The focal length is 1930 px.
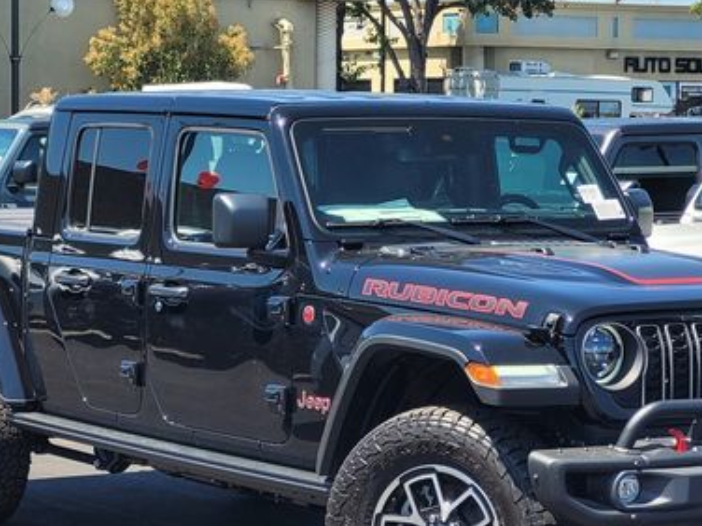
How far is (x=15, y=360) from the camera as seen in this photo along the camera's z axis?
849 cm

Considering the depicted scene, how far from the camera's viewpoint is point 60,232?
8.41m

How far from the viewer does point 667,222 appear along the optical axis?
12786 millimetres

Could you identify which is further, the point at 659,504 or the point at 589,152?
the point at 589,152

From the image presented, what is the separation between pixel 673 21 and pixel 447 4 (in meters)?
13.6

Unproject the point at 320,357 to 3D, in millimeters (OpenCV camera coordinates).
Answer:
(-111, 340, 6972)

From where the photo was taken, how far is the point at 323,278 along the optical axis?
277 inches

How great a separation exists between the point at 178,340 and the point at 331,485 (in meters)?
1.13

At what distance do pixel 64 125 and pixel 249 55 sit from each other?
34088 millimetres

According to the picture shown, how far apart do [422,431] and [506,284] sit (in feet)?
1.91

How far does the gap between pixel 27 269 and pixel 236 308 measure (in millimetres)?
1569

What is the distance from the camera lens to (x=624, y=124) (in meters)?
15.0

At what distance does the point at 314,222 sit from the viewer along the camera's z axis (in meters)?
7.23

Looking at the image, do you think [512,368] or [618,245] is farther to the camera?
[618,245]

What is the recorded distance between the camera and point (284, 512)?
933cm

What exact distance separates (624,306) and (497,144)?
167cm

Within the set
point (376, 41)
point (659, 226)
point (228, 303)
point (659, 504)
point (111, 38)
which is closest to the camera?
point (659, 504)

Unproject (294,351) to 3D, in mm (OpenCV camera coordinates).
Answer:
(-208, 325, 7076)

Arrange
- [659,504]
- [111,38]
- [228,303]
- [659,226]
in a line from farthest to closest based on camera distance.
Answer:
[111,38] > [659,226] > [228,303] > [659,504]

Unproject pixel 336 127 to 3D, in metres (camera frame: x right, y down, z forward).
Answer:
(-0.05, -0.53, 7.51)

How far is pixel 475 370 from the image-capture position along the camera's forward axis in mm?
6133

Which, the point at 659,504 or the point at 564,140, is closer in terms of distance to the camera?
the point at 659,504

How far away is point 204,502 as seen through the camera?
956 cm
